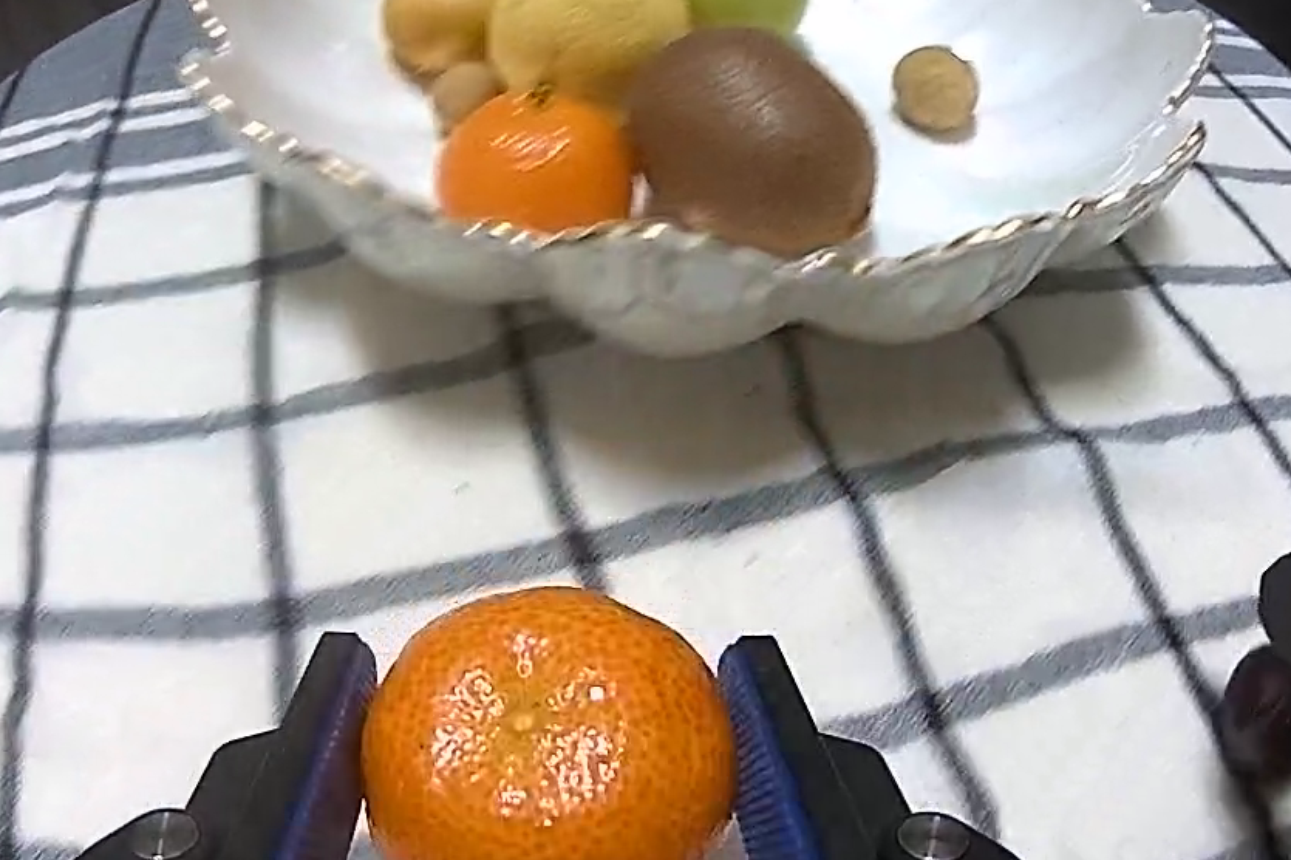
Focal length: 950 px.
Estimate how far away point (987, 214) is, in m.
0.23
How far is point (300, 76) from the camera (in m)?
0.26
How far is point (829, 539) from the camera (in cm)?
18.8
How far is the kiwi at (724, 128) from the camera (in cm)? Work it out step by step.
Physical size ~ 5.8 cm
Endpoints: (629, 101), (876, 173)
Size in pixels = sqrt((876 - 629)**2 + (173 - 101)**2) = 257 px
Distance = focal length * physical size / size in pixels = 950 * 5.8 / 257 = 21.4 cm
